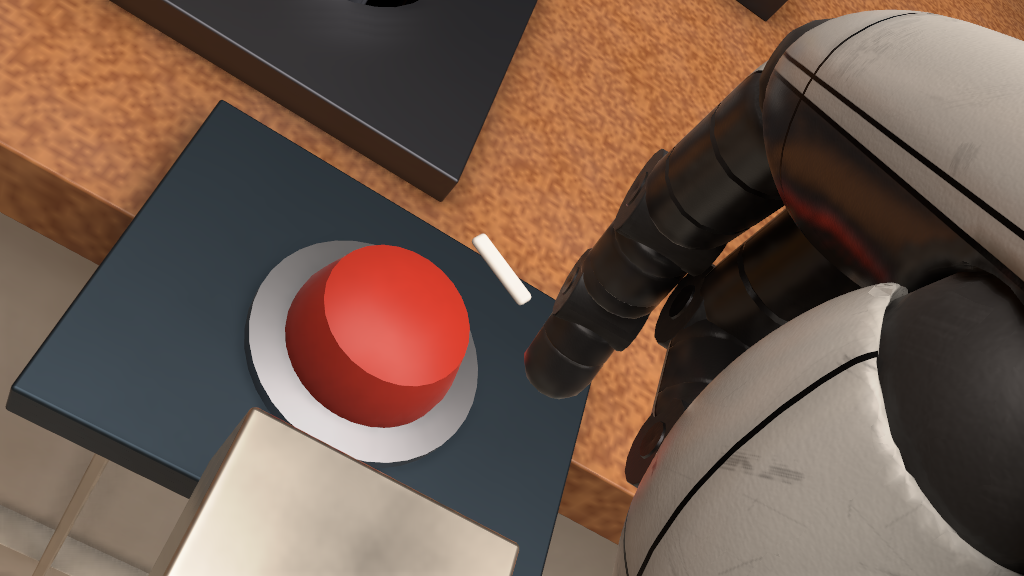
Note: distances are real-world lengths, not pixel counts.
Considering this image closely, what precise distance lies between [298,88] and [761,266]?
420 millimetres

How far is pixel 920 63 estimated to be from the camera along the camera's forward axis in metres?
0.127

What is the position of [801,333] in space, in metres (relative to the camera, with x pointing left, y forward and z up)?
(-0.032, 0.109, -0.005)

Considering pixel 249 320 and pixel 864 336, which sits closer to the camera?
pixel 864 336

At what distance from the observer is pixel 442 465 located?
1.620 feet

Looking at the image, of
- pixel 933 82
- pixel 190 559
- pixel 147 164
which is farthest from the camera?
pixel 147 164

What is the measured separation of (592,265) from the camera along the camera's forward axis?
24.2 cm

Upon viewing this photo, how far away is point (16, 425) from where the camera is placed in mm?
982

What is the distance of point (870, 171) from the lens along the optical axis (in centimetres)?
12.4

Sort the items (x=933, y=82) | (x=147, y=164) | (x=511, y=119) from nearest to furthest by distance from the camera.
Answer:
(x=933, y=82)
(x=147, y=164)
(x=511, y=119)

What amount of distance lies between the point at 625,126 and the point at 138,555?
81.6 centimetres

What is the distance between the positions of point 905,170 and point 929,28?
0.031 metres

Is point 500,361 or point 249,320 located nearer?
point 249,320

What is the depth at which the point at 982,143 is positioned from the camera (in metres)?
0.108

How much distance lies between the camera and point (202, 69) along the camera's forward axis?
56.9 cm

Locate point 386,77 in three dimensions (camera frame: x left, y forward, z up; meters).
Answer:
(0.078, 0.605, 0.130)

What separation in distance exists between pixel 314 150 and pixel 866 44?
47.6 centimetres

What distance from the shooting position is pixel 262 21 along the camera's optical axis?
1.890ft

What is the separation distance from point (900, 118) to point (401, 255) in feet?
1.225

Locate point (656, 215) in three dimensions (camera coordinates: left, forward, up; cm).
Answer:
(-3.2, 21.6, 1.6)

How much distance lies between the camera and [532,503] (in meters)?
0.510

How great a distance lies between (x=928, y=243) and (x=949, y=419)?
24 mm

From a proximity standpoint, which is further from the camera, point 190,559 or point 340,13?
point 340,13
